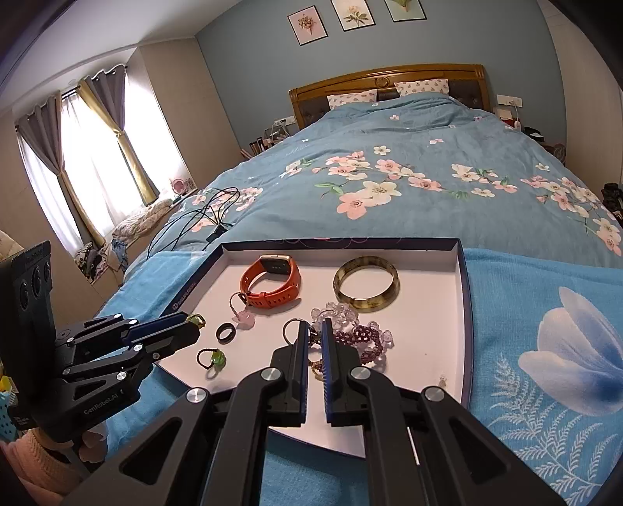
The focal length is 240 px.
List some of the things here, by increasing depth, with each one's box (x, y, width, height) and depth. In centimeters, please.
1. white shallow box: [158, 238, 315, 219], 17.4 cm
2. green stone hair tie: [196, 348, 30, 23], 19.7 cm
3. brown bangle bracelet: [333, 256, 67, 56], 20.0 cm
4. pink pendant hair tie: [229, 292, 26, 38], 22.8 cm
5. orange smartwatch: [240, 255, 61, 54], 26.6 cm
6. black cable: [146, 187, 95, 72], 96.2 cm
7. floral pillow: [394, 79, 55, 18], 119.4 cm
8. floral pillow: [327, 89, 50, 21], 166.6 cm

